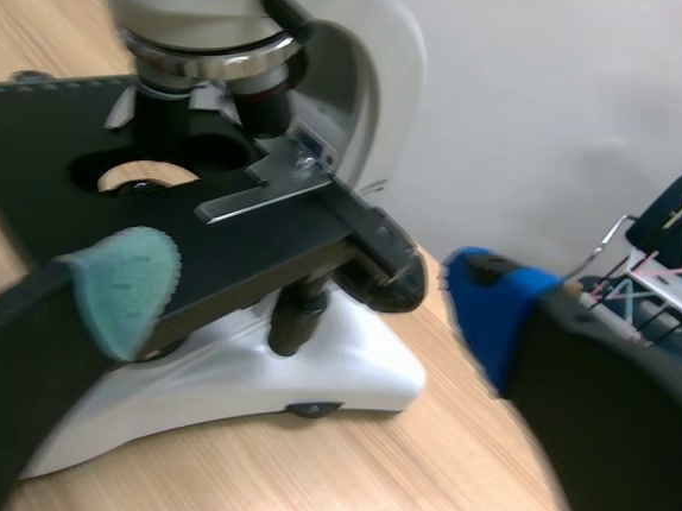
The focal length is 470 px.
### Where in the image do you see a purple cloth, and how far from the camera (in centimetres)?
I don't see a purple cloth.

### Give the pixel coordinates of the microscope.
(302, 380)

